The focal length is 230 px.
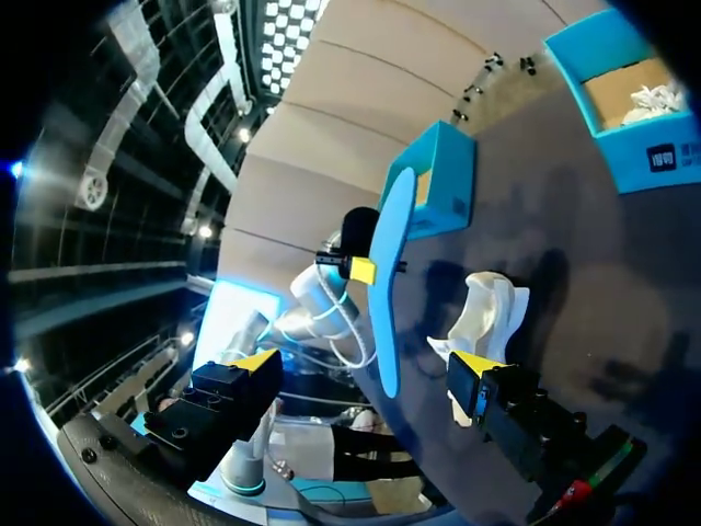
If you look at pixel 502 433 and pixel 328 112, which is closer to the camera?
pixel 502 433

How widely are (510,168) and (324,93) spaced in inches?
86.24

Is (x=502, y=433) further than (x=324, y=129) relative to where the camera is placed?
No

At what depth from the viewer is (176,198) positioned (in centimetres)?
390.1

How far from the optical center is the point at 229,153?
4.99 m

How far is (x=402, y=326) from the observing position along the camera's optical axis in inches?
29.63

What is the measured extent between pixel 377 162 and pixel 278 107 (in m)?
1.18

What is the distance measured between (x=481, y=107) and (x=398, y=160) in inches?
73.12

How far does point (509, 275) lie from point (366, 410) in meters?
2.29

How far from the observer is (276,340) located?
2.257ft

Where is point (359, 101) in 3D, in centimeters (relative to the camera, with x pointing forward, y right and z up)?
(190.9, -6.3, 172.2)

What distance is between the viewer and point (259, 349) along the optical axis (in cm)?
66.6

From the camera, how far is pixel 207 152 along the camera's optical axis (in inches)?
159.05

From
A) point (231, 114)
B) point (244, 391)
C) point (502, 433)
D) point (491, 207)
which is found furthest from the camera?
point (231, 114)

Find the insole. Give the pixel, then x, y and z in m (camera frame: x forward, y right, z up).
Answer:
(389, 285), at (0.219, 0.022, -0.015)

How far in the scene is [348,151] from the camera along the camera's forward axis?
194.8 centimetres

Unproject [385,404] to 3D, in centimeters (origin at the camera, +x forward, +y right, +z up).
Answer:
(69.0, 6.5, -46.1)

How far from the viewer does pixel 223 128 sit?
14.382 ft
